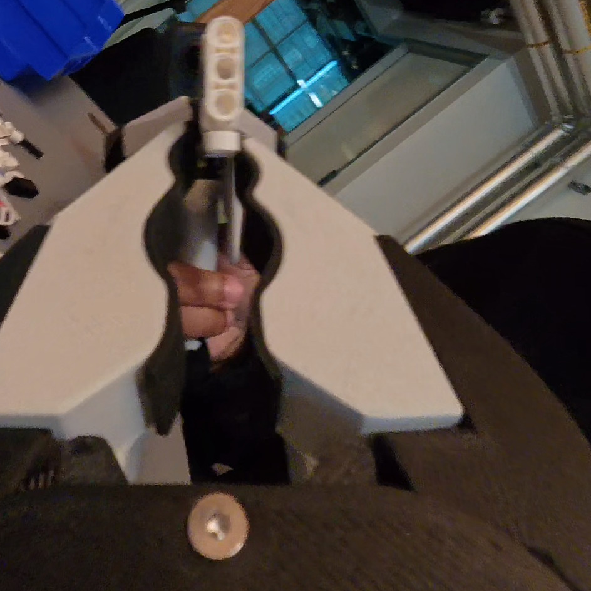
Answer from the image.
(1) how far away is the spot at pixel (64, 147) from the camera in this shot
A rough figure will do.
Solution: roughly 37 centimetres
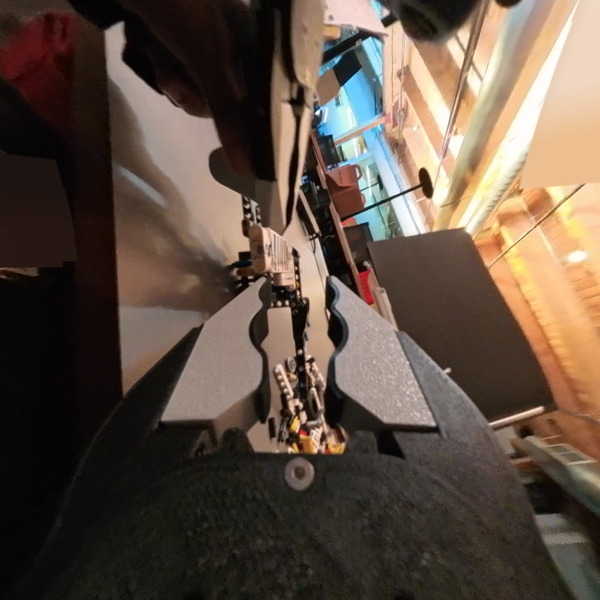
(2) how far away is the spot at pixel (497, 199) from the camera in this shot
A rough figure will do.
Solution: roughly 332 centimetres
